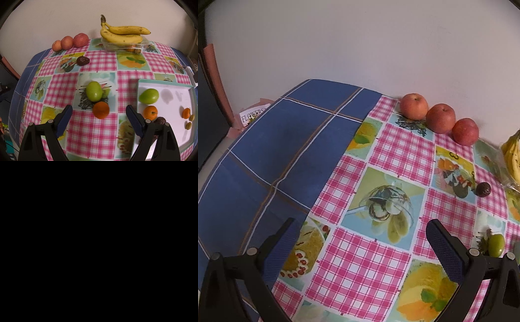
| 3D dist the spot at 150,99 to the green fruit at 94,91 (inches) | 5.2 |
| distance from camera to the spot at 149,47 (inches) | 10.8 |
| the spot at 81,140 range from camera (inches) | 5.7 |
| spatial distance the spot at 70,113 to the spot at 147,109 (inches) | 5.9 |
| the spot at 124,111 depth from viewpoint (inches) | 6.6 |
